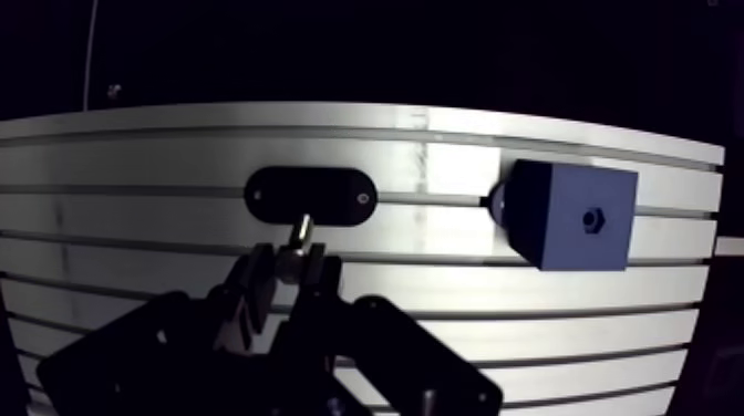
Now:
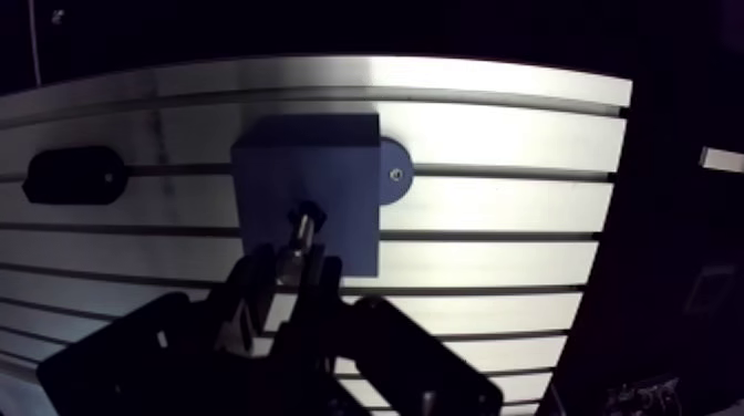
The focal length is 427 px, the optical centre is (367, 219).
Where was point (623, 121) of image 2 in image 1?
[719, 175]
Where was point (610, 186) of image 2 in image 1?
[713, 222]
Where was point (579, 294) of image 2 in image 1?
[695, 312]
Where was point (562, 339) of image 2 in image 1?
[682, 352]
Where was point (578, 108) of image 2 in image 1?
[691, 168]
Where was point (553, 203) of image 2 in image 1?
[680, 235]
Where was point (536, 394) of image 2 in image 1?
[656, 412]
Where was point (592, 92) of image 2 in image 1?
[700, 155]
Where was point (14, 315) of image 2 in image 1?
hidden
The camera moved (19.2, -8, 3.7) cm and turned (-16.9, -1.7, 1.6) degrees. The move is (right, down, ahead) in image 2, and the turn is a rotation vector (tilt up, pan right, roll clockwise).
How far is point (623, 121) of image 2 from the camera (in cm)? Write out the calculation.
In image 1: (719, 175)
Lens distortion: too large to triangulate
Estimated depth ≈ 25.5 cm
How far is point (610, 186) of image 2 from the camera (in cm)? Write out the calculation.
In image 1: (713, 222)
Lens distortion: too large to triangulate
Estimated depth ≈ 27.9 cm
